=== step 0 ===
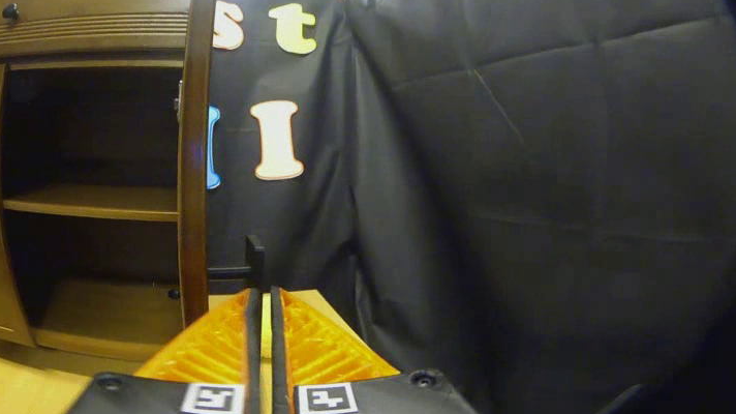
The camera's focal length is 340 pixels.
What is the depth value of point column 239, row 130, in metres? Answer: 1.021 m
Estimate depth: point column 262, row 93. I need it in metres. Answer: 1.051 m
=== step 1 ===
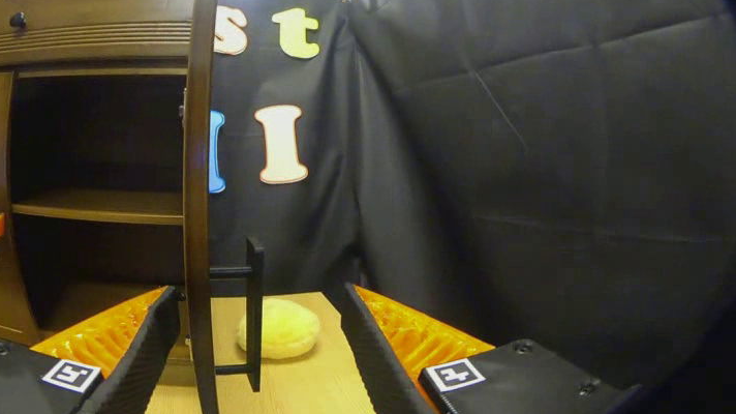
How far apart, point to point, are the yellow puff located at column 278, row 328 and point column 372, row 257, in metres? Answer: 0.557 m
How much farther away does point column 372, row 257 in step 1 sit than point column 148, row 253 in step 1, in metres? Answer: 0.458 m
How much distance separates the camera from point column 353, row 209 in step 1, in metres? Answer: 1.254 m
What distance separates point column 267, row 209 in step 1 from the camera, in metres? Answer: 1.119 m
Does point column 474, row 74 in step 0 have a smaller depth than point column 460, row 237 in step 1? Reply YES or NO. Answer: YES
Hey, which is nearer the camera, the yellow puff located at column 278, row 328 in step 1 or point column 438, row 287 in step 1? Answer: the yellow puff located at column 278, row 328 in step 1
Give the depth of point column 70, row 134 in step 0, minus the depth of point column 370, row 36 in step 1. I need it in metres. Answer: -0.679 m
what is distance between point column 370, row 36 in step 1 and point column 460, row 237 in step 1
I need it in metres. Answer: 0.898 m
